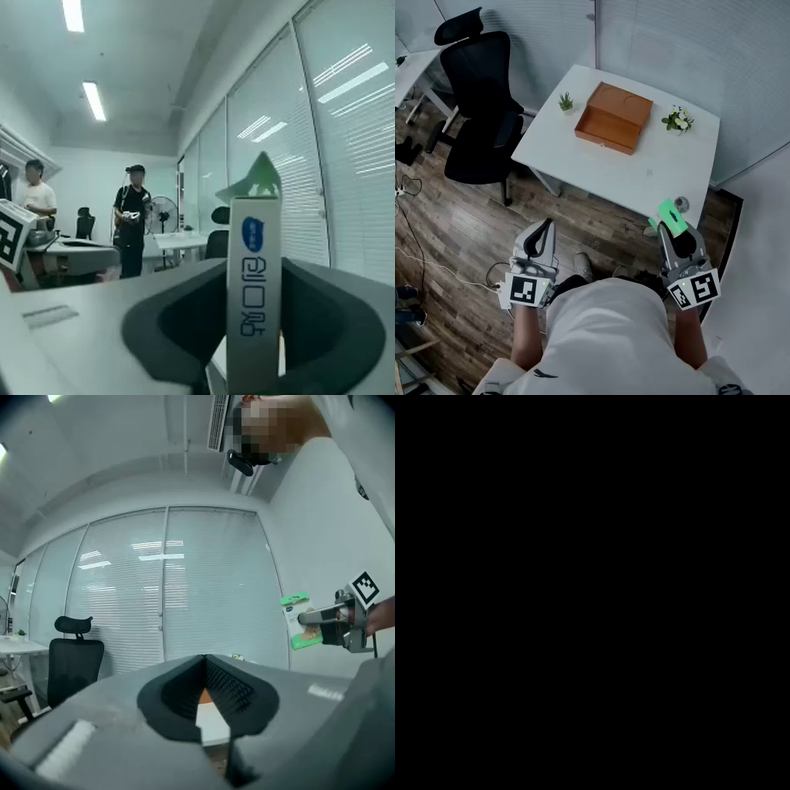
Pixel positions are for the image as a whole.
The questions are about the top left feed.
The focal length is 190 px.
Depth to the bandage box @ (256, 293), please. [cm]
about 8.3 cm
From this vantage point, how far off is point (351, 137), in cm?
about 55.7 cm
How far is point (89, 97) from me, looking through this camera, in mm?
about 2694 mm
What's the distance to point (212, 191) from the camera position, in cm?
about 220.1 cm
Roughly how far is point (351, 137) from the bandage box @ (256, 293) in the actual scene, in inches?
about 31.2 in
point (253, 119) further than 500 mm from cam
yes
